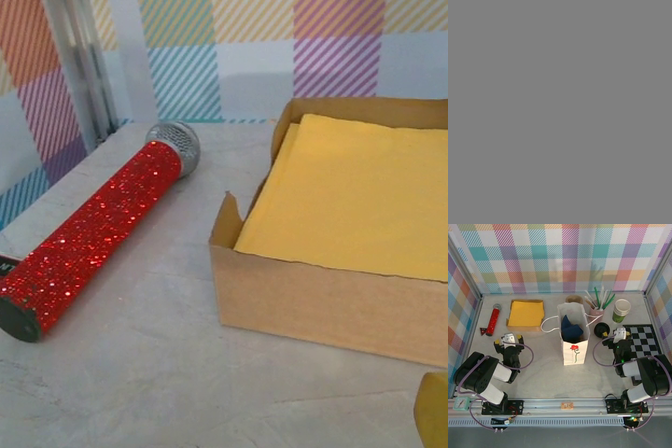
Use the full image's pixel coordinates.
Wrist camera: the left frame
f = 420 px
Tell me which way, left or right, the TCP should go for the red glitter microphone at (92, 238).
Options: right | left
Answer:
left
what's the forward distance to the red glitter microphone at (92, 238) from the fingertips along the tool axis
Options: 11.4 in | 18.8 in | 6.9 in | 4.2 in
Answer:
6.9 in
